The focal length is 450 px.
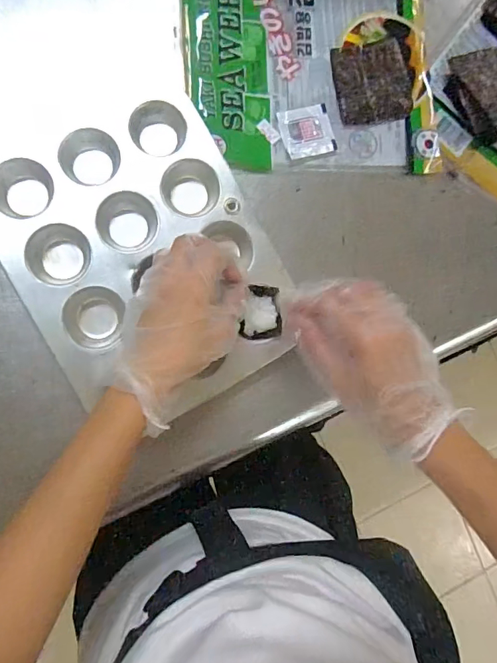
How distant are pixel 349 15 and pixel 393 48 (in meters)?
0.050

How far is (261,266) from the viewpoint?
363mm

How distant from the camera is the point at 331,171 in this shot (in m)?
0.401

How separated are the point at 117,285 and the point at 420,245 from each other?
27.7 cm

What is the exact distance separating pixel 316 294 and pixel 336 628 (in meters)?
0.207

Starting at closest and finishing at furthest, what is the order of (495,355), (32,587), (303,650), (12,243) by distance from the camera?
1. (32,587)
2. (303,650)
3. (12,243)
4. (495,355)

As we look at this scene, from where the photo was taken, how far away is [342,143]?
40.0cm

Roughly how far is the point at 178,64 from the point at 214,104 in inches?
1.78

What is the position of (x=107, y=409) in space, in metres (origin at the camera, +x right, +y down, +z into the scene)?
(-0.086, 0.046, 0.275)

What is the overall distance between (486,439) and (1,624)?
1.471 metres

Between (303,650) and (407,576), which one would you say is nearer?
(303,650)

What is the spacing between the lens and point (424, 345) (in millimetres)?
327

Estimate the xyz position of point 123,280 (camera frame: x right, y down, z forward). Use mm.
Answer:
(-96, -40, 340)

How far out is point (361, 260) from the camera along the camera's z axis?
41.1cm

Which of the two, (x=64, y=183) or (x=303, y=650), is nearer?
(x=303, y=650)

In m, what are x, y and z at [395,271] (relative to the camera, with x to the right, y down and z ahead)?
(0.135, -0.057, 0.421)

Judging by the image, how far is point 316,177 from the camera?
1.307 feet

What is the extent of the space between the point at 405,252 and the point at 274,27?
0.232 m

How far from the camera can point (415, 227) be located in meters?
0.423

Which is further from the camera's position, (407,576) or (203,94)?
(407,576)

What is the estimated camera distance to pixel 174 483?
0.398 metres

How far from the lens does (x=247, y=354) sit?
0.365 meters

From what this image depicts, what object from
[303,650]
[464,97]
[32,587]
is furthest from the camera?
[464,97]
